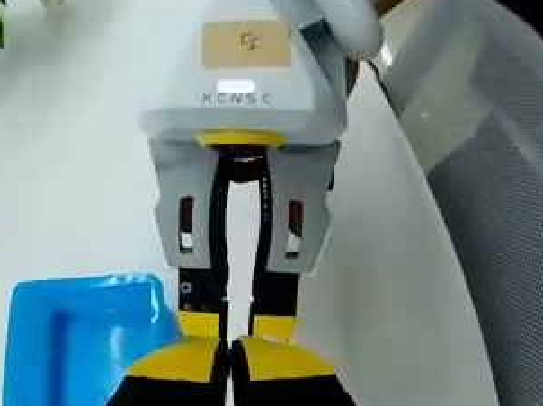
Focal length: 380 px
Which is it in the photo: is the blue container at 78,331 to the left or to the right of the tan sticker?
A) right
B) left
B
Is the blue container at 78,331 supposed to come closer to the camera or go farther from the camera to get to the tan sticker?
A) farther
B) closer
B
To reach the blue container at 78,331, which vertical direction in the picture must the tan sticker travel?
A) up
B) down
B
